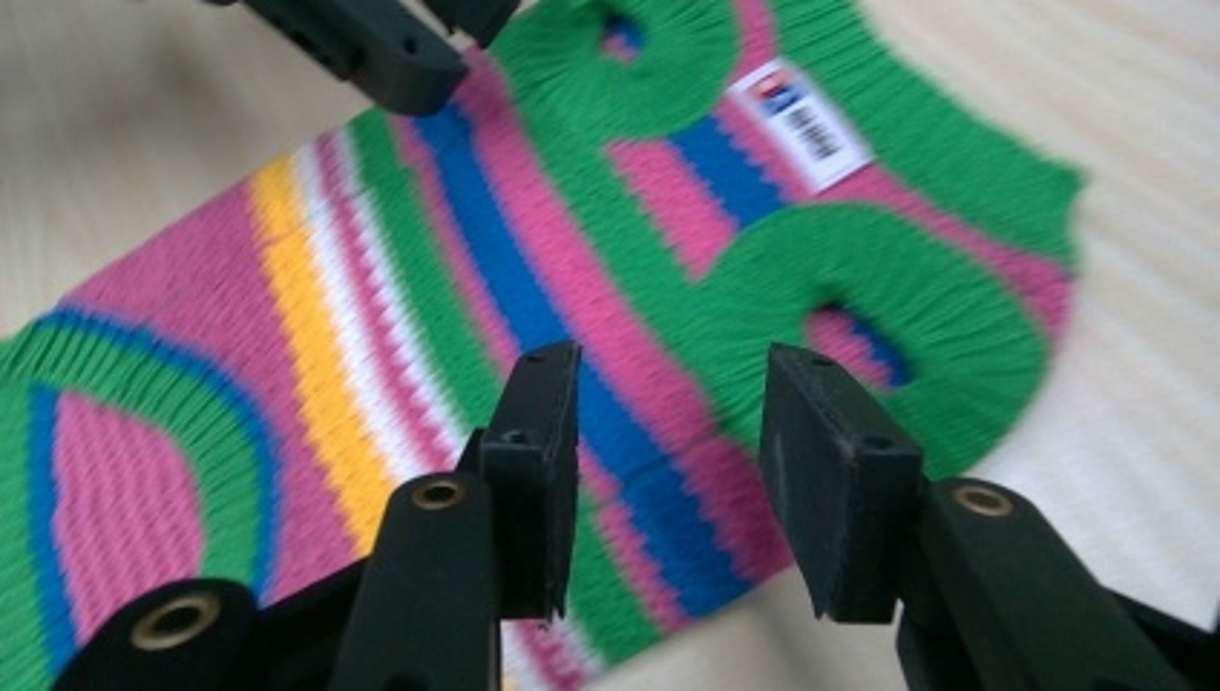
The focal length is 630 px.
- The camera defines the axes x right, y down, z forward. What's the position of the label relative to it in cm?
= (4.7, -5.4, 15.2)
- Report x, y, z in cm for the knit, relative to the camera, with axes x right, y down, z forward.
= (-9.1, 0.7, 16.5)
